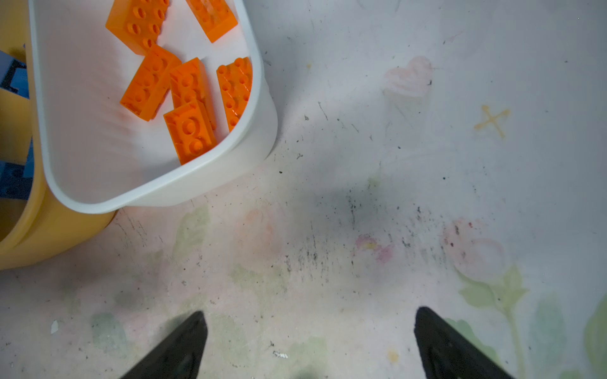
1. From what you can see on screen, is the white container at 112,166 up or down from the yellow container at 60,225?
Up
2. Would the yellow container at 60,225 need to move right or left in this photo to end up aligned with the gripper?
Right
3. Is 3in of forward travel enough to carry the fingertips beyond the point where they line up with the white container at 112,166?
No
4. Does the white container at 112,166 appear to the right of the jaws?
No
